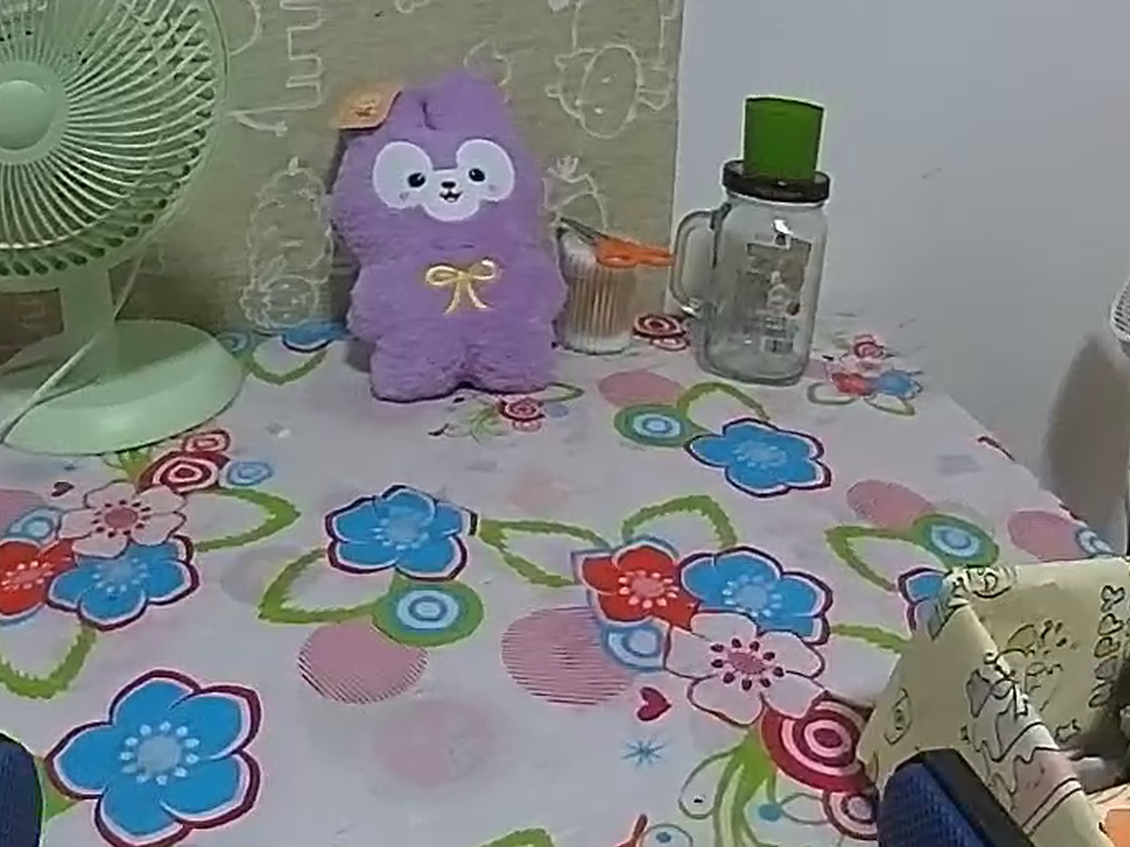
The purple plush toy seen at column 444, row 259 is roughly 12.8 centimeters across.
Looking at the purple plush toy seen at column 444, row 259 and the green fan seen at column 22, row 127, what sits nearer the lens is the green fan.
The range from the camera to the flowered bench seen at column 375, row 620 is 43.9 centimeters.
